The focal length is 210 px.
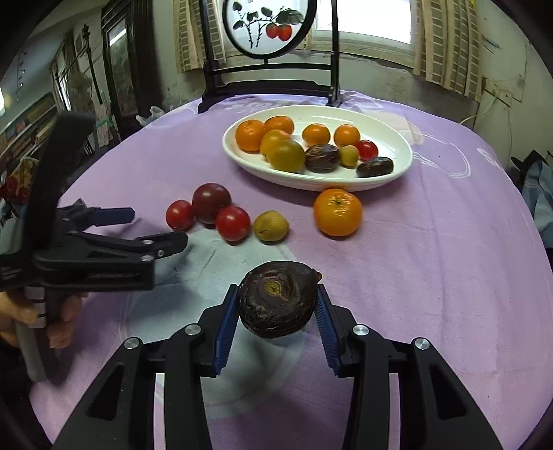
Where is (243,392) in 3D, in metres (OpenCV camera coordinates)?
(-0.022, 0.099, 0.107)

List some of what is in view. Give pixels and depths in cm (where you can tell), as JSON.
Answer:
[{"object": "dark wrinkled fruit", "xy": [277, 302], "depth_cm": 10.5}, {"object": "round painted panel", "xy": [269, 24]}]

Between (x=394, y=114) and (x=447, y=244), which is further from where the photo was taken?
(x=394, y=114)

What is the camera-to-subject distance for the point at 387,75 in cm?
70.1

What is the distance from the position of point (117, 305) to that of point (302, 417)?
0.578 ft

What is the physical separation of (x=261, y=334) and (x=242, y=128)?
0.244 metres

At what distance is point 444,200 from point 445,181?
0.047 m

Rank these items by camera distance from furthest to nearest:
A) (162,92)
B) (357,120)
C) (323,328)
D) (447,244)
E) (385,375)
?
1. (162,92)
2. (357,120)
3. (447,244)
4. (323,328)
5. (385,375)

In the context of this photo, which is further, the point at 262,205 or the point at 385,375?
the point at 262,205

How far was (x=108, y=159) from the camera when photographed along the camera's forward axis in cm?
35.3

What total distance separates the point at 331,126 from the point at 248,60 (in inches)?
39.96

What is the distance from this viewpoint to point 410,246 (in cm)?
16.9

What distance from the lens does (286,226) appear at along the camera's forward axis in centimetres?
17.4

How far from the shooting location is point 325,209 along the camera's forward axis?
17.3 cm

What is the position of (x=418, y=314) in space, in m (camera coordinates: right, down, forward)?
(0.108, 0.060, 0.129)

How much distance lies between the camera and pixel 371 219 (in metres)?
0.194

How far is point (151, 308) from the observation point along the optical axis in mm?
146

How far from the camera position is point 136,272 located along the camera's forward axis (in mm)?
105
